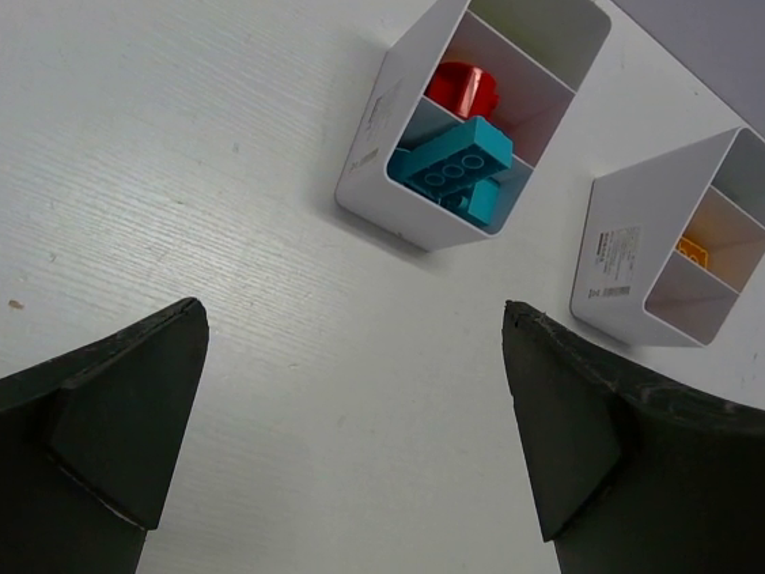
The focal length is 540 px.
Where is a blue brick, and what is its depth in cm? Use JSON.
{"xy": [473, 151], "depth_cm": 30.7}
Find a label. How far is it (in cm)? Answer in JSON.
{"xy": [613, 268], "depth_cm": 44.2}
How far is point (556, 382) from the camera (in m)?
0.10
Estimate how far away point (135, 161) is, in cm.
31.4
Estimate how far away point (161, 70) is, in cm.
32.9
